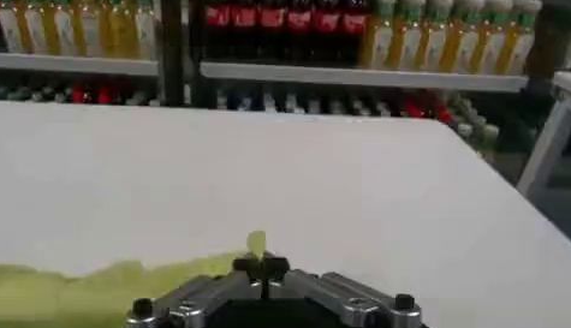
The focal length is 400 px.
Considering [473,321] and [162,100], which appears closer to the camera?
[473,321]

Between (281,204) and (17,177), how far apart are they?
28.9 cm

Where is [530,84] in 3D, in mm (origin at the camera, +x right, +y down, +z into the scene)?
(649, -209, 1123)

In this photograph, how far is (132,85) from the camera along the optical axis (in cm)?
124.3

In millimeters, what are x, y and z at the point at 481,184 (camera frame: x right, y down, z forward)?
(229, 25, 488)

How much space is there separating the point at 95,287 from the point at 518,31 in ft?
3.873

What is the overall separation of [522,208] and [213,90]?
39.14 inches

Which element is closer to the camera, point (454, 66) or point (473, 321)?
point (473, 321)

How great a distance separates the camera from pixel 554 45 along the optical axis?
1.057 metres

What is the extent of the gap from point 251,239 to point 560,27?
1064mm

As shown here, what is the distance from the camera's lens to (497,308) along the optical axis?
0.316m

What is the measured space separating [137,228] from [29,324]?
0.132 m

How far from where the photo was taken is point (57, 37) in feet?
3.398

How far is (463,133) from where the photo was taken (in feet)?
3.933

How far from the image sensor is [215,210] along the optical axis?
0.391m

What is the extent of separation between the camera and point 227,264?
1.041 feet

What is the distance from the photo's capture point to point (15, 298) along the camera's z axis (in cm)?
25.1

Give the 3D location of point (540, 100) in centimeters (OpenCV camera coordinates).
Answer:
(67.1, -16.7, 111.7)

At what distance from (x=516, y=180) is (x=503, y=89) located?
257mm

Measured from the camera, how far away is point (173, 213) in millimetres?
380

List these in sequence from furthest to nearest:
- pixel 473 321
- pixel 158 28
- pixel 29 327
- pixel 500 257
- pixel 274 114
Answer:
pixel 158 28 > pixel 274 114 > pixel 500 257 > pixel 473 321 > pixel 29 327

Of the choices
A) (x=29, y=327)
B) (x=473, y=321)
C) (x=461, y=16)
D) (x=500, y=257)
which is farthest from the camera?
(x=461, y=16)

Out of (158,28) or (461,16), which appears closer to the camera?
(158,28)
